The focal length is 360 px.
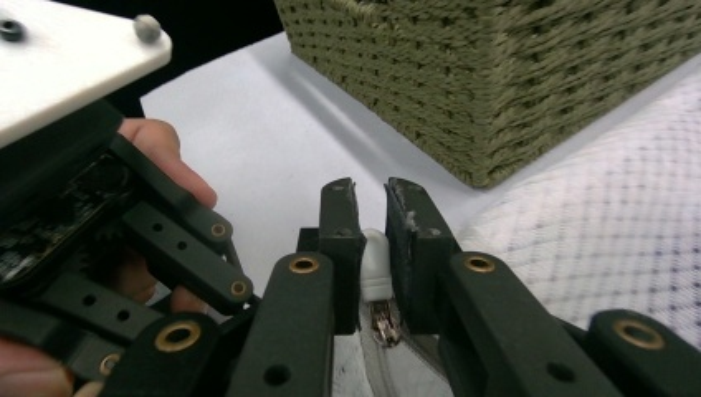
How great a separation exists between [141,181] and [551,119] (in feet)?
0.62

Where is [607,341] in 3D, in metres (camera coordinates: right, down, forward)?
(0.038, 0.021, 0.053)

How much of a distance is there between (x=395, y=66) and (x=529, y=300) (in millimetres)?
173

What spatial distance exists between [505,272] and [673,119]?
195 millimetres

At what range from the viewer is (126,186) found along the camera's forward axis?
4.47 inches

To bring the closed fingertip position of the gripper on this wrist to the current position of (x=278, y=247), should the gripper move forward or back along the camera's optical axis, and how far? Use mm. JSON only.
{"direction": "forward", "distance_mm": 90}

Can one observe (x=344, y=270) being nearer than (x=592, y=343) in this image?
No

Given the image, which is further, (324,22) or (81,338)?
(324,22)

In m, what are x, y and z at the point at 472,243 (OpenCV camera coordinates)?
(0.055, 0.021, 0.162)

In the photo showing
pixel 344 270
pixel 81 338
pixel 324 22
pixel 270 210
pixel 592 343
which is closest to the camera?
pixel 592 343

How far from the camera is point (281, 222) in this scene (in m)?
0.21

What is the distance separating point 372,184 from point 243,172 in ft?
0.31

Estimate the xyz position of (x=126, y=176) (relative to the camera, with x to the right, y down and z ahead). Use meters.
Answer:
(-0.071, -0.007, 0.114)

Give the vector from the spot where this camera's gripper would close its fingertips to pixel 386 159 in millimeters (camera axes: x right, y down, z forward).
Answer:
(14, -31, 117)

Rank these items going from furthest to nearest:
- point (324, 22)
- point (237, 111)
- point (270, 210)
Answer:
1. point (237, 111)
2. point (324, 22)
3. point (270, 210)

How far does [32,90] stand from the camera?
0.211 feet

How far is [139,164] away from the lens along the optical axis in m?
0.12

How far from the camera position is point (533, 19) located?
0.14 metres

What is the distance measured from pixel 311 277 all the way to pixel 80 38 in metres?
0.07

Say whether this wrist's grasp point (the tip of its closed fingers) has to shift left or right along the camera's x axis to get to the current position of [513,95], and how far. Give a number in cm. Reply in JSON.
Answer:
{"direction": "right", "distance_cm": 6.5}

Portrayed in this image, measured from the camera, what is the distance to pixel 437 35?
158 mm

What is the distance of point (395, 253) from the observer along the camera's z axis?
0.09m

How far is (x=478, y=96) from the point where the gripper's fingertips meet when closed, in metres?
0.08

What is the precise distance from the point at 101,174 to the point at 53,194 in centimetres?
1.4

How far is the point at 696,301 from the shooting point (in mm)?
130

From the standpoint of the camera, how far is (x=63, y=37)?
0.07 metres
